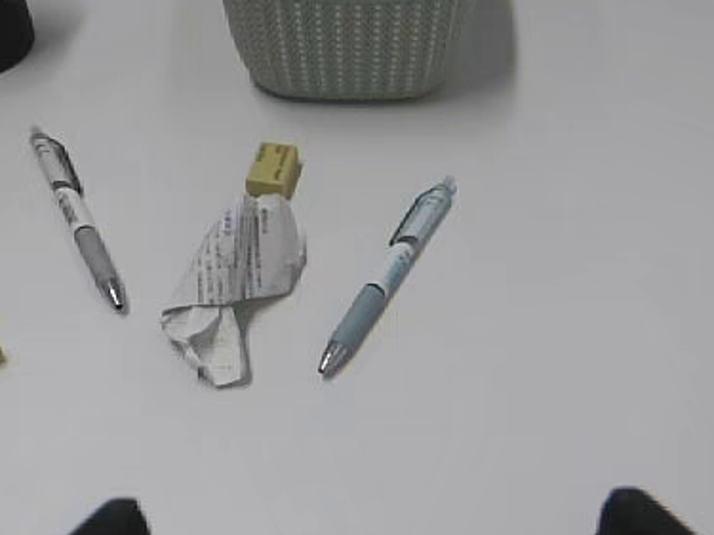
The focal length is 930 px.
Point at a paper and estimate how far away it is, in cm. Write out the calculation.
Location: (252, 254)
Endpoints: (192, 366), (283, 198)
Size in the image = √((283 − 192)² + (366 − 198)²) = 191 px
Actual size ≈ 9.2 cm
Distance from the camera = focal length × actual size / size in the image = 930 × 9.2 / 191 = 44.8 cm
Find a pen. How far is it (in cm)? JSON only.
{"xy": [429, 210], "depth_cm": 47.6}
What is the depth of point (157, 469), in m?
0.387
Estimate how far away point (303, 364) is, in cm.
42.2
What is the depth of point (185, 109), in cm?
53.3
